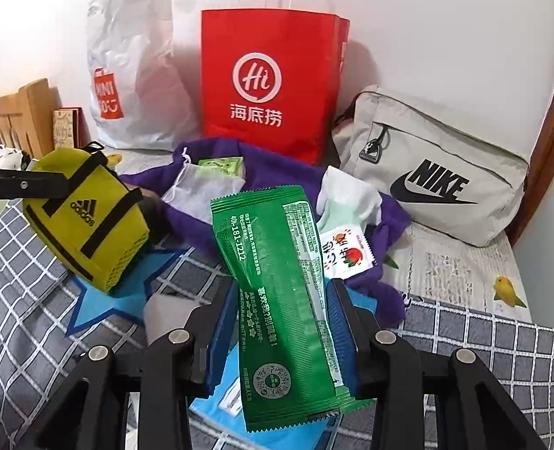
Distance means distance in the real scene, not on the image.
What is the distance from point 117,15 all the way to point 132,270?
0.404m

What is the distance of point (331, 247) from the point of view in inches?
12.24

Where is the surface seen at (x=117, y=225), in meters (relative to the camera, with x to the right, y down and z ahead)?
(-0.112, 0.001, 0.170)

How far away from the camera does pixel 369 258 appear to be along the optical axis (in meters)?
0.283

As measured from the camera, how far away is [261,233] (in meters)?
0.141

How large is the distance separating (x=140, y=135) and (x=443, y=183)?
1.732 ft

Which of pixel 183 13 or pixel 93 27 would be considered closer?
pixel 93 27

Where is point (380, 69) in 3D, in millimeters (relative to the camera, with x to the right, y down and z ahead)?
(194, -292, 431)

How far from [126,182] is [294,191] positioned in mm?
284

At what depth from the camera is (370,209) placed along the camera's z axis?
33.7cm

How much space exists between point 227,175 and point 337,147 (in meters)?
0.194

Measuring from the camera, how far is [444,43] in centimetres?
35.5

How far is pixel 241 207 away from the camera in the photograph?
15.1 cm

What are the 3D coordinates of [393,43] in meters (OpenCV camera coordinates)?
(0.214, -0.333, 0.390)

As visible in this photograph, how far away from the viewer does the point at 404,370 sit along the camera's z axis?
0.202 feet

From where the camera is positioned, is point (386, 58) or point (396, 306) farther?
point (386, 58)

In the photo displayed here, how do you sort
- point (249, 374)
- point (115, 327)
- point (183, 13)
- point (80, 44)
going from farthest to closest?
point (80, 44) > point (183, 13) > point (115, 327) > point (249, 374)

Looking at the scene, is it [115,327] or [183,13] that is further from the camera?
[183,13]

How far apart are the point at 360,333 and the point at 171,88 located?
50.1 centimetres

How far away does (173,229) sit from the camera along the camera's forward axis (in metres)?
0.321

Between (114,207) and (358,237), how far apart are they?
247 millimetres

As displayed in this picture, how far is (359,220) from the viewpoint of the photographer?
1.065 ft

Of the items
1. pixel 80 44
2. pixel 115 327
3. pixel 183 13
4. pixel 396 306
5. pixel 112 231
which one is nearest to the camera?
pixel 112 231
